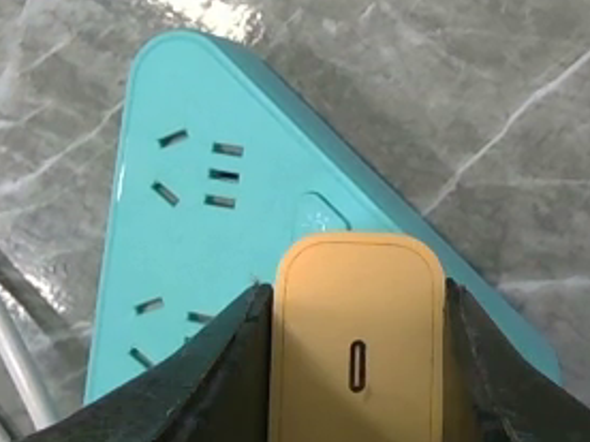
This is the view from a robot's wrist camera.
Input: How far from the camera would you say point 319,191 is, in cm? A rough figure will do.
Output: around 20 cm
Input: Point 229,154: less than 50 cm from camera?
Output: yes
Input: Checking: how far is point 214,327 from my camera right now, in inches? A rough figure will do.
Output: around 5 in
